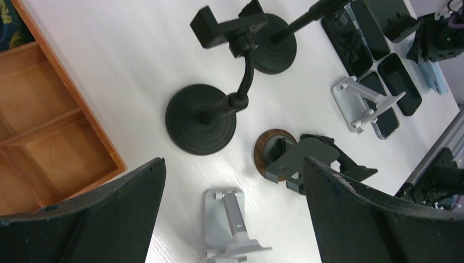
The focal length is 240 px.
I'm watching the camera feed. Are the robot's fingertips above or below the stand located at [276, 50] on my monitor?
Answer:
Below.
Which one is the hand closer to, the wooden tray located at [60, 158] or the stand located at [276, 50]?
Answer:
The wooden tray.
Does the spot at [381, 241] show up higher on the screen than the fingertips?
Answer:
No.
